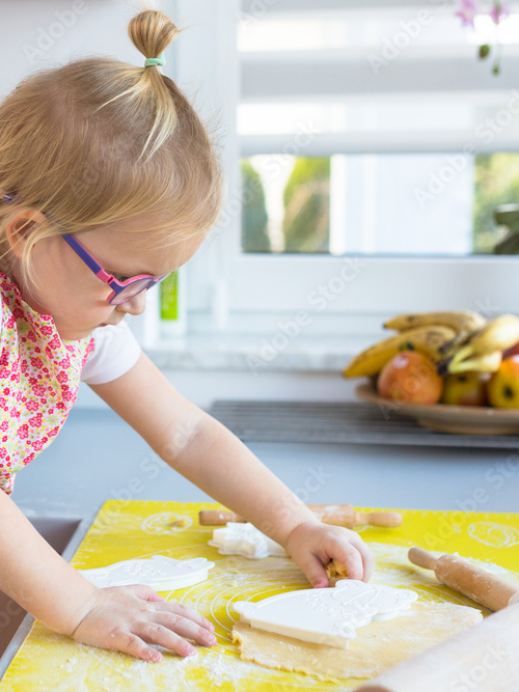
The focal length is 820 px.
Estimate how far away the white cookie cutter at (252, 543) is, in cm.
75.9
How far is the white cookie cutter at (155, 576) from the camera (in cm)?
69.3
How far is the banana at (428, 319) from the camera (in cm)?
124.0
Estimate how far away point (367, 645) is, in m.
0.580
